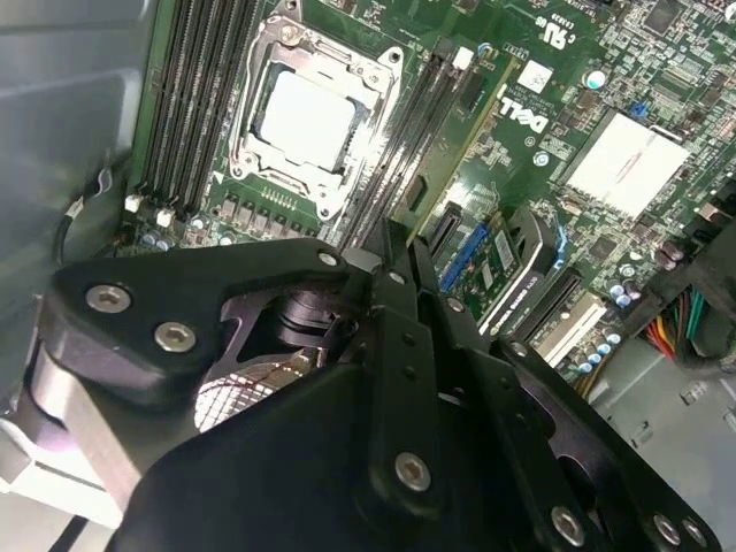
In the real world, how wide is the silver CPU? Give it in millimetres. Number only.
Answer:
44
Give me the depth of the silver CPU. Give it in millimetres. Number only.
Answer:
239
